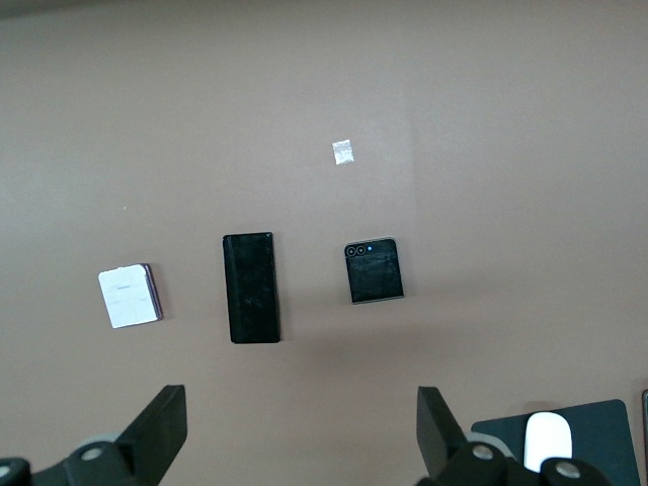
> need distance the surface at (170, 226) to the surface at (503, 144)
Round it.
47 cm
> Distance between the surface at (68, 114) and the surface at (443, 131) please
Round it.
52 cm
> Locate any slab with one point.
(252, 288)
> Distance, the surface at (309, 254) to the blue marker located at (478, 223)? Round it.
not in view
